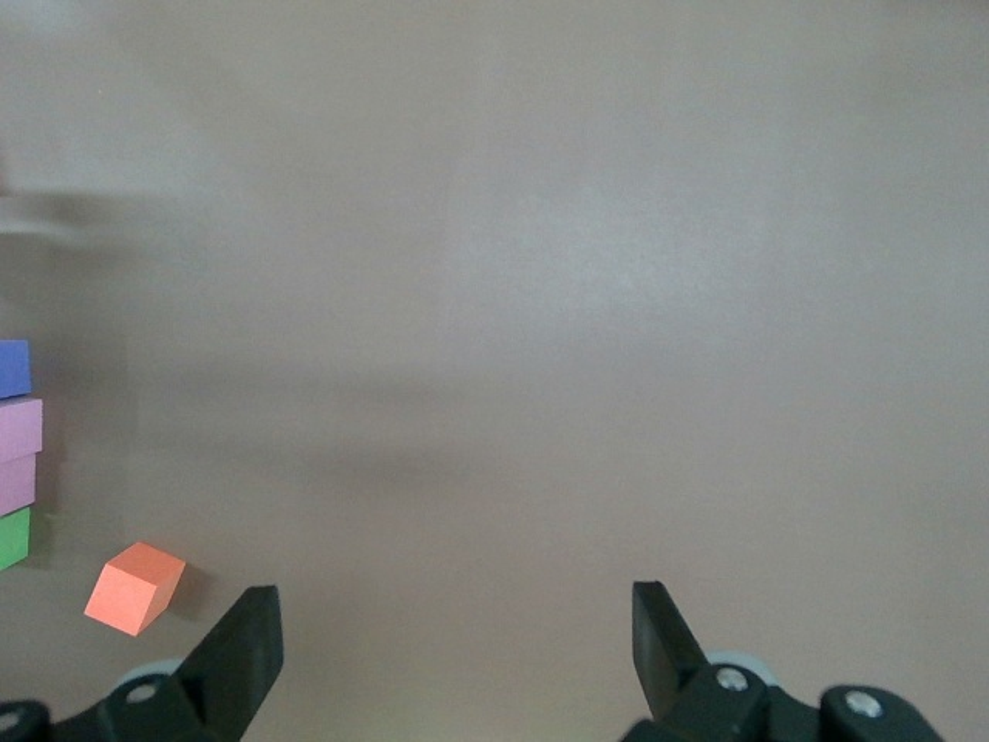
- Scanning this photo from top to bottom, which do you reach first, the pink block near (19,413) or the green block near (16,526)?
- the pink block
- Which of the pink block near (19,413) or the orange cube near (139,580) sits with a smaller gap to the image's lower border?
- the orange cube
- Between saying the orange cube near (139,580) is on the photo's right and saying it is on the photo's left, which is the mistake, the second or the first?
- the first
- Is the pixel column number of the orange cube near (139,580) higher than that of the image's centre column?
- no
